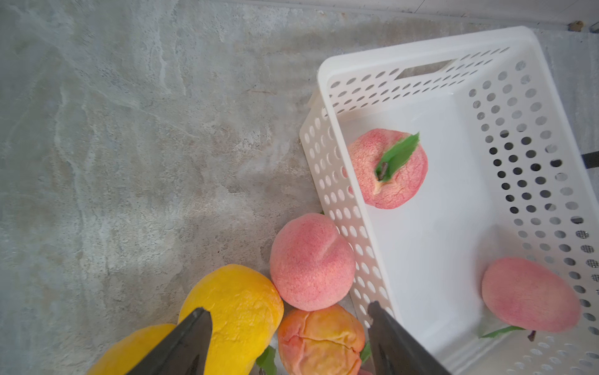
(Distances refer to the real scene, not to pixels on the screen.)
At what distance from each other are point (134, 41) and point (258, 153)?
0.485ft

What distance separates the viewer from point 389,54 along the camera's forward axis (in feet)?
0.51

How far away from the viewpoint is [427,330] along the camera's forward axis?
0.23 meters

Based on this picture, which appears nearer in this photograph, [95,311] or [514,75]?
[95,311]

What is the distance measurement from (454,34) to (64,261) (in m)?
0.50

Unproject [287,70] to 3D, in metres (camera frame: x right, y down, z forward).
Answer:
(-0.006, -0.126, 0.227)

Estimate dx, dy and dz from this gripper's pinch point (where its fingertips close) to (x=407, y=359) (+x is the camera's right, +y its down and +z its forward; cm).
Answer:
(3.4, -0.6, -3.4)

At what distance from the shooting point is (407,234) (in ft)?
0.76

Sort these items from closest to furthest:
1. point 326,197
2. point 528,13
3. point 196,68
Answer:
1. point 326,197
2. point 196,68
3. point 528,13

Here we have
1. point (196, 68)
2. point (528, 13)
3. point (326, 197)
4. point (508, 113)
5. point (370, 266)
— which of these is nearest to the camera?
point (370, 266)

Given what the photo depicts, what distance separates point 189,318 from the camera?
0.08m

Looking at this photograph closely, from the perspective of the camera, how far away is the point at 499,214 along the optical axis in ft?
0.88

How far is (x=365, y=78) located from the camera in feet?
0.54

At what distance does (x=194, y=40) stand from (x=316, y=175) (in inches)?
6.86

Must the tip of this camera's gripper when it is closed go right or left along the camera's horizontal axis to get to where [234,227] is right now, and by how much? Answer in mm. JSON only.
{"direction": "left", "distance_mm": 54}

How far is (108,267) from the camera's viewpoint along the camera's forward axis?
0.554 feet

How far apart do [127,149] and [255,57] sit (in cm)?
14.8

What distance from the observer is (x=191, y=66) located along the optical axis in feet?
0.67

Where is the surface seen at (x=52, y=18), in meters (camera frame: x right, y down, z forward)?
(-0.206, -0.142, 0.180)

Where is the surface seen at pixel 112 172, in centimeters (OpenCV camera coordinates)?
(-15.3, -1.7, 17.7)

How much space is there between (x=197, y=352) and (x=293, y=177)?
15.6cm

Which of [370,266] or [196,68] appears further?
[196,68]

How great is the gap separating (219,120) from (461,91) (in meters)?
0.29

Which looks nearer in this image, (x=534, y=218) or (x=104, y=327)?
(x=104, y=327)

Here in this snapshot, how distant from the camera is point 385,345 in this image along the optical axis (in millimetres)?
74

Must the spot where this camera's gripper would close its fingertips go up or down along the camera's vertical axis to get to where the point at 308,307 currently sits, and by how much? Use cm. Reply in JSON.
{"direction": "down", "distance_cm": 2.7}

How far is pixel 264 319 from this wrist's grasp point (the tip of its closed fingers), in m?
0.05
